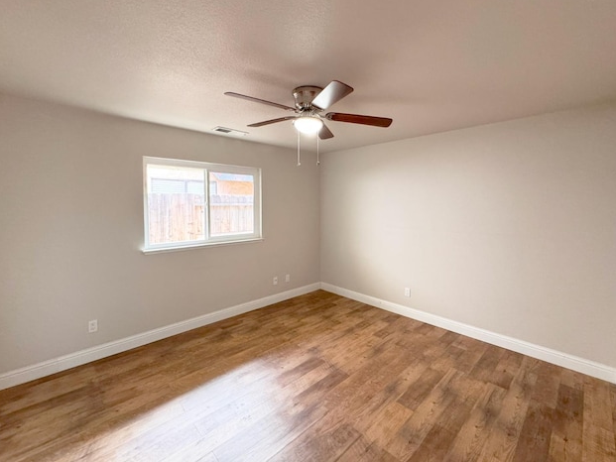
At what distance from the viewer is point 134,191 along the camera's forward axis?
289 cm

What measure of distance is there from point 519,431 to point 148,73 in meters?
3.43

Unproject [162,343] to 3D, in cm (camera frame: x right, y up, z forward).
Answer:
(-160, -123, 304)

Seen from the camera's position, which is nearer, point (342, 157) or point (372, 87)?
point (372, 87)

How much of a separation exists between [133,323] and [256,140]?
2601 millimetres

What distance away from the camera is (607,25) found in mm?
1314

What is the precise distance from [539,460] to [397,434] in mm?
807

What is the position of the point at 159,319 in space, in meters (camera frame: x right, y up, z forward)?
(-1.68, -1.00, 3.13)

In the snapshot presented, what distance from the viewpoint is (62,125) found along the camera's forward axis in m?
2.45

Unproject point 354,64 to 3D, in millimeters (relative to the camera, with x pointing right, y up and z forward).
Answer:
(287, 1022, 1707)

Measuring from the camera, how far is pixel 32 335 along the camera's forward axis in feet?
7.83

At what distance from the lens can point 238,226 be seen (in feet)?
12.7

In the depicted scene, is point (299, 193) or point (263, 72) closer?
point (263, 72)

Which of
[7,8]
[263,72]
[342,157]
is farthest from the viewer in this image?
[342,157]

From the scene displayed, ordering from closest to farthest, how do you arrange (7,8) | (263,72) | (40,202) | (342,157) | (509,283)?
(7,8) < (263,72) < (40,202) < (509,283) < (342,157)

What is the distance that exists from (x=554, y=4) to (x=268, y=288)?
3.87 meters

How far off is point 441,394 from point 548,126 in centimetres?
259

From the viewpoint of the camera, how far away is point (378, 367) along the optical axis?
2.59 m

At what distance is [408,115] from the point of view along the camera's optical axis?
266 cm

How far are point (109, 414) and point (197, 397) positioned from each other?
1.95 feet

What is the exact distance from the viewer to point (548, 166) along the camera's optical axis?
102 inches

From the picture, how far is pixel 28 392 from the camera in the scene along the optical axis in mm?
2236

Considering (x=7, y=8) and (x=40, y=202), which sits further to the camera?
(x=40, y=202)
